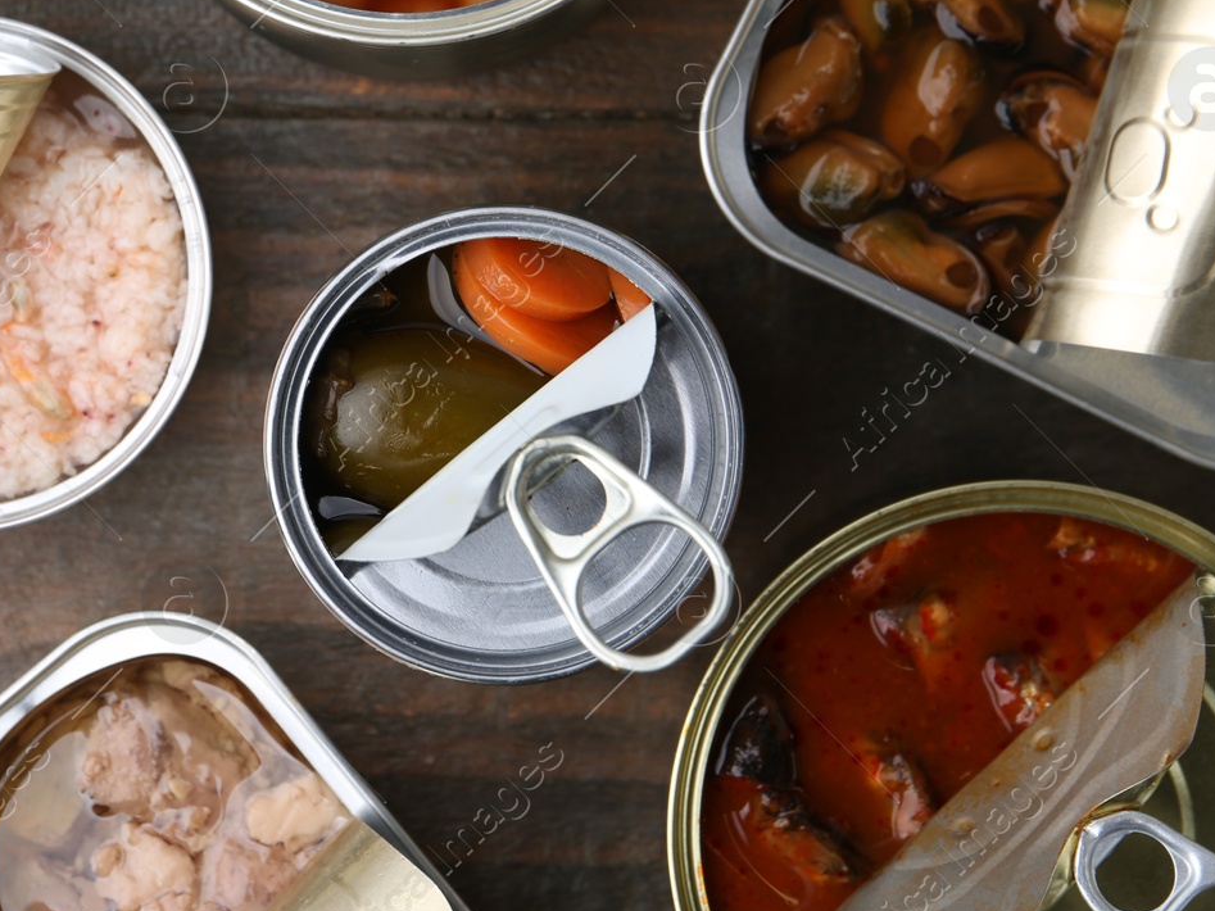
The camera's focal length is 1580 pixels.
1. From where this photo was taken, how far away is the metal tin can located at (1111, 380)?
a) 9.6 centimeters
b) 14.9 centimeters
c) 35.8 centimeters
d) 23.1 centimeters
d) 23.1 centimeters
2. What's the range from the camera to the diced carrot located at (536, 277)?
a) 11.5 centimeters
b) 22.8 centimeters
b) 22.8 centimeters
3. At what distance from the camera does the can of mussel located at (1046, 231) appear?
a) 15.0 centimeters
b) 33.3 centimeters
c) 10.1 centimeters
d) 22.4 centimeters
d) 22.4 centimeters
